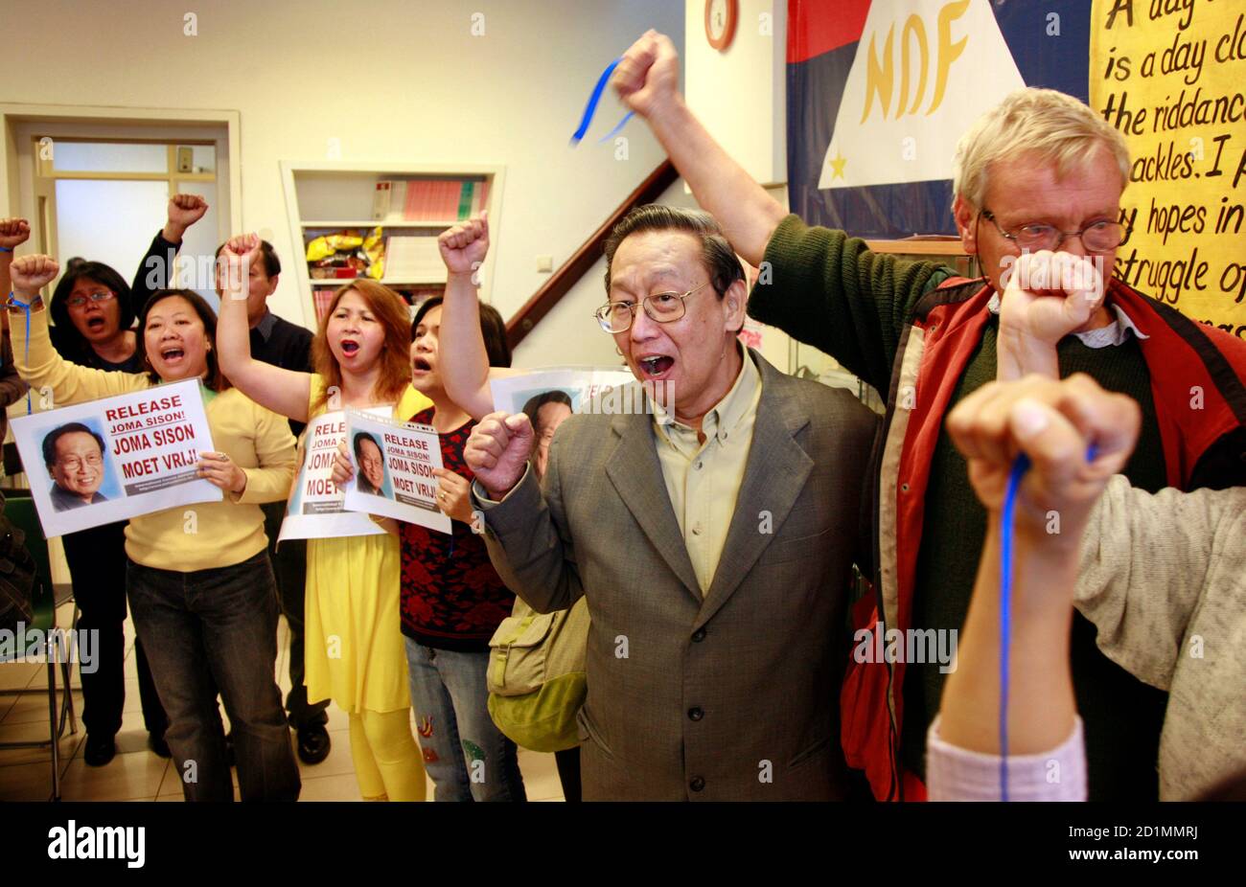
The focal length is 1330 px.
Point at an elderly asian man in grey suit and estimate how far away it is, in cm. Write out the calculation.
Position in the image: (689, 539)
Edges: (655, 206), (724, 799)
Apparent span = sqrt((724 - 655)**2 + (799 - 206)**2) = 597 px
Actual span ~ 83.8 cm
Depth = focal length * actual span / apparent span = 1330 * 83.8 / 597 = 186.7 cm
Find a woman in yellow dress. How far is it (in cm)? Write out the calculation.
Position in the image: (347, 563)
Edges: (252, 235), (386, 798)
Apparent span = sqrt((386 - 252)**2 + (798 - 235)**2) = 579 px
Actual span ~ 113.6 cm
Depth = focal length * actual span / apparent span = 1330 * 113.6 / 579 = 260.9 cm
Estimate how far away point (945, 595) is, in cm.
162.6
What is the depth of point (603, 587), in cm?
187.4
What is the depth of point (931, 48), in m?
2.71
